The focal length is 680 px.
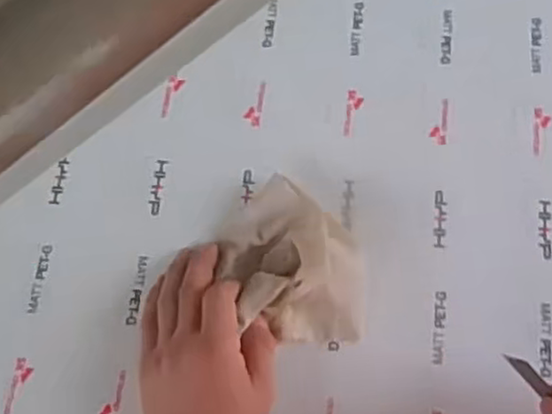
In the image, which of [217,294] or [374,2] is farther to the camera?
[374,2]

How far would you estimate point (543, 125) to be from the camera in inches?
23.08

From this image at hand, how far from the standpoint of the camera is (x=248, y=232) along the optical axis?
557mm

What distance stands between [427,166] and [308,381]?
20.5 centimetres

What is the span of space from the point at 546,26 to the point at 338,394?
381 millimetres

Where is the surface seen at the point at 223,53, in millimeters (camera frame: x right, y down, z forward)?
(-48, -141, 626)

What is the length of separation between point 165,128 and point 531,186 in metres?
0.319

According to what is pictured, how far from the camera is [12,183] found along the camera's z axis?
618 mm

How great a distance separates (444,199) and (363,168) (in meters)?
0.072

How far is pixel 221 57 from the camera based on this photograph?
2.049 ft

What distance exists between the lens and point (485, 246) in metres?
0.552

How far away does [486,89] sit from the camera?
0.599m

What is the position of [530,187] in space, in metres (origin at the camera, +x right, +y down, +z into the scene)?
(0.214, -0.016, 0.569)

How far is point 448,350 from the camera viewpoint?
0.530 metres

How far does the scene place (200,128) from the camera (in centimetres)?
60.2

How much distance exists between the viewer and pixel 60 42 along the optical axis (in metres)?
1.640

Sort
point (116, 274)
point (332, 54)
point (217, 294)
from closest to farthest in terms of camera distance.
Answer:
1. point (217, 294)
2. point (116, 274)
3. point (332, 54)

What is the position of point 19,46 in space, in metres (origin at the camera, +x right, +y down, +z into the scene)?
(-0.621, -0.389, 1.658)

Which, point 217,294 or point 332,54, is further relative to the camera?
point 332,54

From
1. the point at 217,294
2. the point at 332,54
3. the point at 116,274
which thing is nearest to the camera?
the point at 217,294

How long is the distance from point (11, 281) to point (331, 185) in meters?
0.276

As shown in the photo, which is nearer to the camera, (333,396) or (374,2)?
(333,396)

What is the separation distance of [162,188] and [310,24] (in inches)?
8.08
